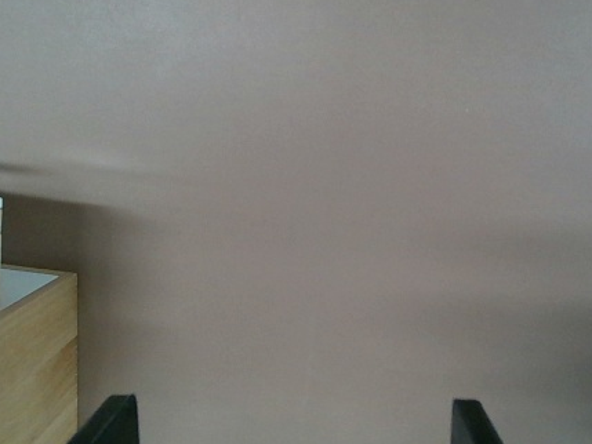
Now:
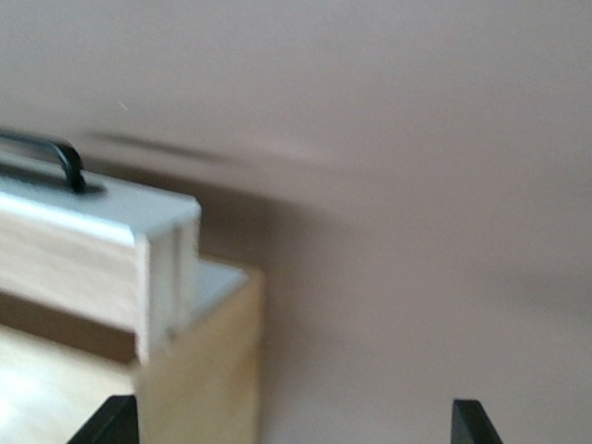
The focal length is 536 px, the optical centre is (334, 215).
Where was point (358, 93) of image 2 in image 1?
[151, 106]
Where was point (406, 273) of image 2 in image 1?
[205, 260]
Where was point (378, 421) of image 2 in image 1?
[193, 401]
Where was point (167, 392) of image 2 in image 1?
out of view
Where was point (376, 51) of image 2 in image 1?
[164, 71]
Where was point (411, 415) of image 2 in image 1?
[222, 390]
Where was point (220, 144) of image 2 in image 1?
[26, 155]
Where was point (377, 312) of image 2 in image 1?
[183, 298]
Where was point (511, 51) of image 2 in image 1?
[270, 71]
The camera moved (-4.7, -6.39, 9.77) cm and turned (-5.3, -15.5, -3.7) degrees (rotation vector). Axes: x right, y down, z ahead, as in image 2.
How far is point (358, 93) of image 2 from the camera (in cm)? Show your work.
Match in image 1: (151, 106)
Lens distortion: small
With the camera's turn undone = (151, 106) rotated by (5.3, 15.5, 3.7) degrees = (309, 53)
Shift in x = 309 - 358 = -49 px
Pixels from centre = 309 - 334 = -25 px
Depth = (focal length × move right - pixels from centre × move ahead) / shift = (536 × (-4.7) - (-25) × 9.77) / (-49) = (-2519.2 - (-244.25)) / (-49) = -2274.95 / (-49) = 46.4 cm
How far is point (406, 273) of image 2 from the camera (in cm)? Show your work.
Match in image 1: (205, 260)
Lens distortion: small
With the camera's turn undone = (205, 260) rotated by (5.3, 15.5, 3.7) degrees = (352, 206)
Shift in y = 206 - 273 = -67 px
Pixels from centre = 206 - 215 = -9 px
Depth = (focal length × move down - pixels from centre × move ahead) / shift = (536 × (-6.39) - (-9) × 9.77) / (-67) = (-3425.04 - (-87.93)) / (-67) = -3337.11 / (-67) = 49.8 cm
